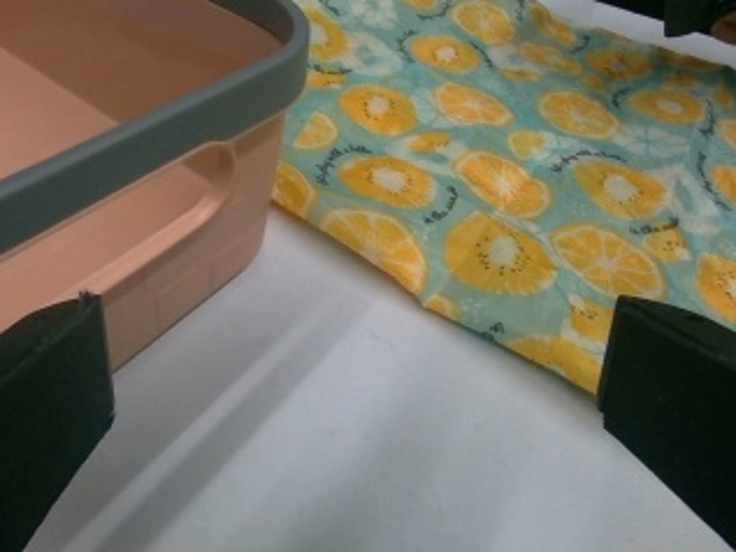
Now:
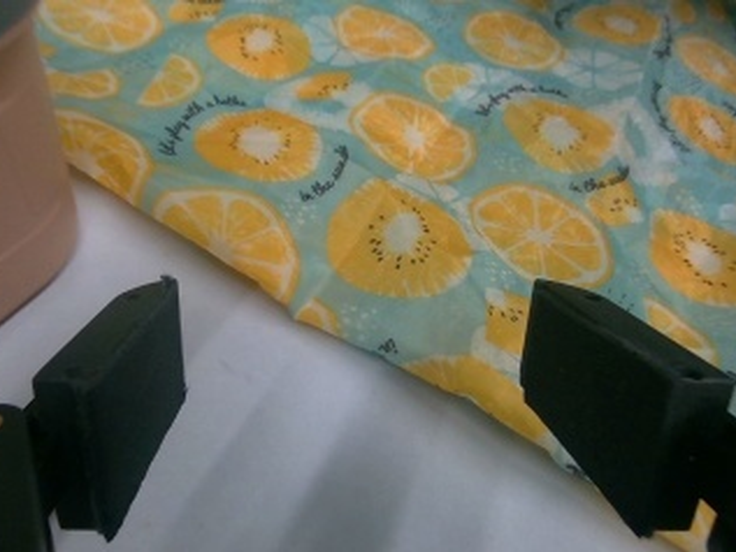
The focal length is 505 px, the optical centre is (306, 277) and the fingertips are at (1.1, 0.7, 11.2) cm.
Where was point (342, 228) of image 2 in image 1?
[456, 244]
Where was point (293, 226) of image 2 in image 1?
[420, 240]
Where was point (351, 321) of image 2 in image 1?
[468, 308]
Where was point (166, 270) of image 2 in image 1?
[325, 267]
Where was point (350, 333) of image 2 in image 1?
[467, 318]
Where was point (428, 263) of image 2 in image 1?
[524, 272]
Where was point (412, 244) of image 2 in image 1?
[511, 258]
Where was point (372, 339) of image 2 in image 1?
[485, 322]
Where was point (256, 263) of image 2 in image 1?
[398, 263]
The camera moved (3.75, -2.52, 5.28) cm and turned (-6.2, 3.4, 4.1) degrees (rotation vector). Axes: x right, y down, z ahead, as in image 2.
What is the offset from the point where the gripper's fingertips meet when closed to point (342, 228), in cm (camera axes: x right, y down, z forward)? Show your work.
Same point in image 1: (456, 244)
Lens distortion: small
Corrected for the turn = (456, 244) rotated by (6.2, -3.4, -4.1) degrees = (421, 180)
Shift in x = 421 - 342 = 79 px
Pixels from centre = 421 - 306 = 115 px
Depth = (focal length × move right - pixels from centre × move ahead) / shift = (505 × 3.75 - 115 × 5.28) / 79 = (1893.75 - 607.2) / 79 = 1286.55 / 79 = 16.3 cm
Right of the camera = (x - centre x) × depth / focal length = (342 - 306) × 16.3 / 505 = 1.2 cm
Down from the camera = (y - centre y) × depth / focal length = (228 - 277) × 16.3 / 505 = -1.6 cm
Offset = (right, down, depth) - fingertips = (1.2, -1.6, 16.3) - (1.1, 0.7, 11.2) = (0.1, -2.3, 5.1) cm
Is that point where the fingertips would close? no
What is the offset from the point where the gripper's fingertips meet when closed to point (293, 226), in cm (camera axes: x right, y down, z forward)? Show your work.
Same point in image 1: (420, 240)
Lens distortion: small
Corrected for the turn = (420, 240) rotated by (6.2, -3.4, -4.1) degrees = (385, 178)
Shift in x = 385 - 293 = 92 px
Pixels from centre = 385 - 306 = 79 px
Depth = (focal length × move right - pixels from centre × move ahead) / shift = (505 × 3.75 - 79 × 5.28) / 92 = (1893.75 - 417.12) / 92 = 1476.63 / 92 = 16.1 cm
Right of the camera = (x - centre x) × depth / focal length = (293 - 306) × 16.1 / 505 = -0.4 cm
Down from the camera = (y - centre y) × depth / focal length = (226 - 277) × 16.1 / 505 = -1.6 cm
Offset = (right, down, depth) - fingertips = (-0.4, -1.6, 16.1) - (1.1, 0.7, 11.2) = (-1.5, -2.3, 4.9) cm
Is that point where the fingertips would close? no
